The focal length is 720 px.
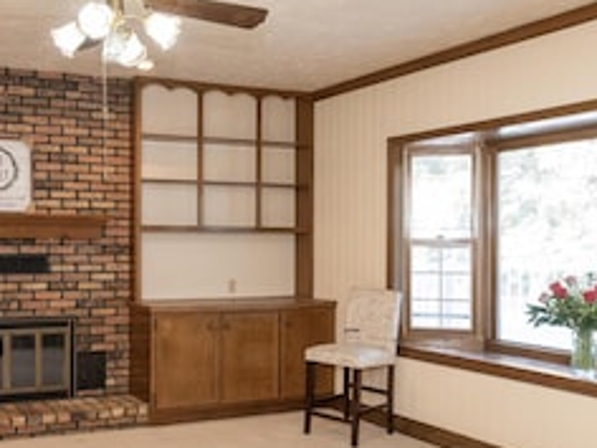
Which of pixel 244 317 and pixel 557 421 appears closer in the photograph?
pixel 557 421

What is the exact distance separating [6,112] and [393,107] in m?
2.85

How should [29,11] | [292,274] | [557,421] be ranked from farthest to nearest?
[292,274] → [557,421] → [29,11]

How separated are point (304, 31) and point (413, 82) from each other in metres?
1.18

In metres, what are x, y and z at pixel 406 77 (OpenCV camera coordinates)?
(0.69, -1.03, 5.53)

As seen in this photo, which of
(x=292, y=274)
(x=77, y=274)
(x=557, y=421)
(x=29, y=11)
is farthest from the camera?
(x=292, y=274)

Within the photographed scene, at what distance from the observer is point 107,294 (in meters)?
5.50

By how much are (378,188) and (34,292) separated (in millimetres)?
2703

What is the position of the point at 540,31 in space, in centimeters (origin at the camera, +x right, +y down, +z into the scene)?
(129, -108, 463)

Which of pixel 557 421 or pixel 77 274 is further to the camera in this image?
pixel 77 274

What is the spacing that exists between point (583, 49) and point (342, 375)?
287cm

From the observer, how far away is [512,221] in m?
5.50

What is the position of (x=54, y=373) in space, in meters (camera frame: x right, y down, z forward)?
(-1.85, 1.14, 5.18)

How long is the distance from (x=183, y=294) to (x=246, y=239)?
0.76 meters

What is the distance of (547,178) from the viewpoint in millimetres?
5306

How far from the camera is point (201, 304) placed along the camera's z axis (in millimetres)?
5454

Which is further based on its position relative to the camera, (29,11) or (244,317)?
(244,317)

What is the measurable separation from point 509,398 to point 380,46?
234 cm

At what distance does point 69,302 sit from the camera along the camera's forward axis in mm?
5313

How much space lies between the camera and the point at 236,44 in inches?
187

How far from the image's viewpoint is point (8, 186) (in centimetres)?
506

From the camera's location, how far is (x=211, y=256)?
6112 millimetres

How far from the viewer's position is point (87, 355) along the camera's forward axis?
17.6 ft
